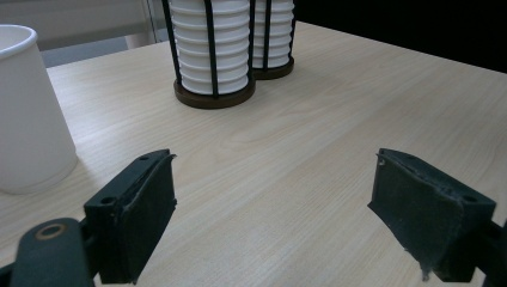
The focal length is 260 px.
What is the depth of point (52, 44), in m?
1.345
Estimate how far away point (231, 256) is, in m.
0.169
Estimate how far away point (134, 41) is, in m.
1.793
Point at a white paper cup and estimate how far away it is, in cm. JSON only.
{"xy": [37, 148], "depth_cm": 19.3}
